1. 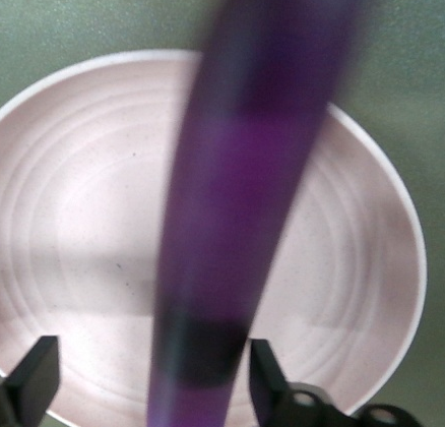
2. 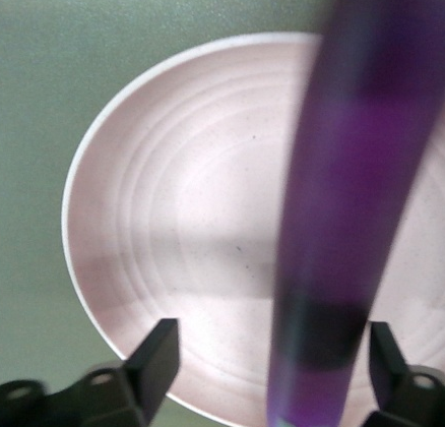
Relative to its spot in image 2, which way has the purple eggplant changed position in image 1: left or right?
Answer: left
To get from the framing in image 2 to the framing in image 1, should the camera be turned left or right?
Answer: right
